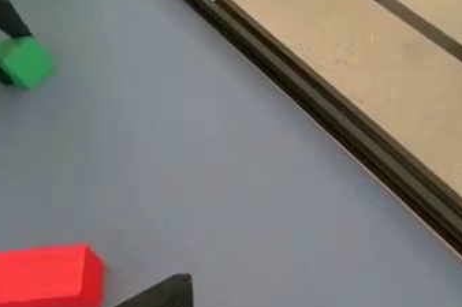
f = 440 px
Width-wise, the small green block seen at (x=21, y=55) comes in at 4 centimeters.
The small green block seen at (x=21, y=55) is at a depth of 32 centimeters.
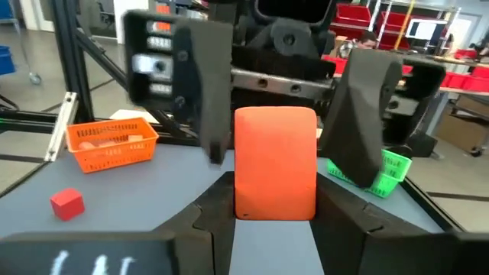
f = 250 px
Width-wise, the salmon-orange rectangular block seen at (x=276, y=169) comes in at 3 centimeters.
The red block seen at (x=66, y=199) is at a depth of 34 centimeters.
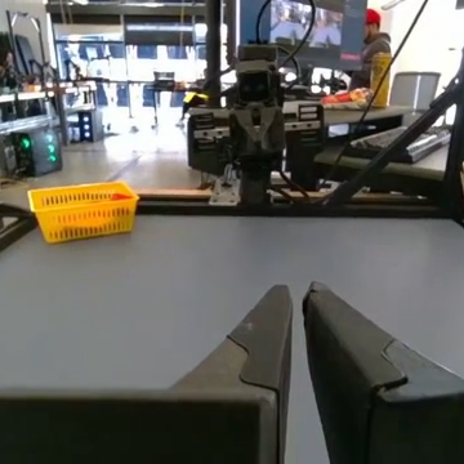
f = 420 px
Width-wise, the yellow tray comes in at 14 centimeters.
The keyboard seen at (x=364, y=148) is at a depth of 90 centimeters.
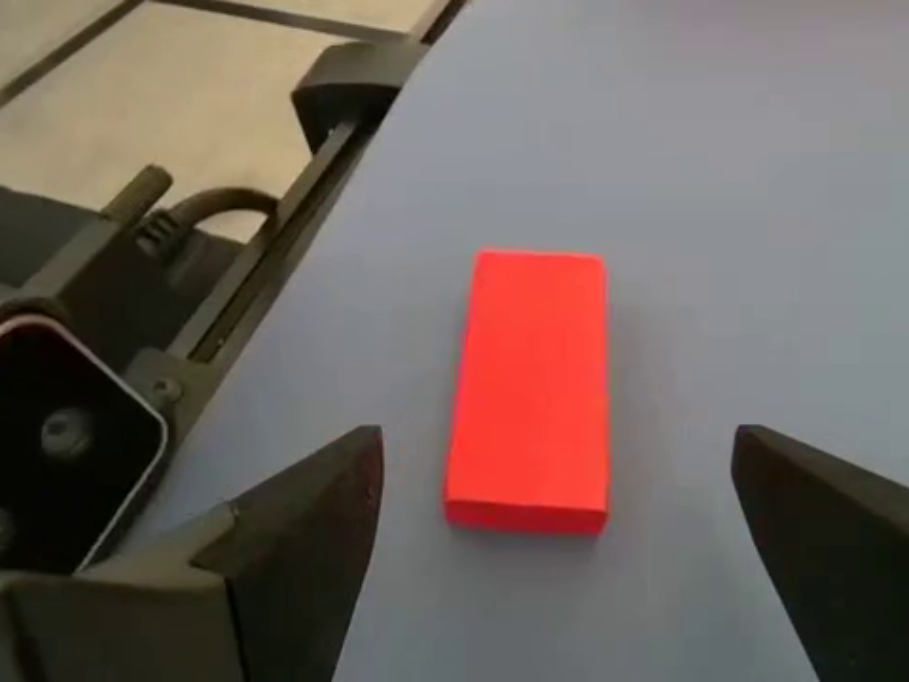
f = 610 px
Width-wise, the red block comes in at 3 centimeters.
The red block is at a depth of 11 centimeters.
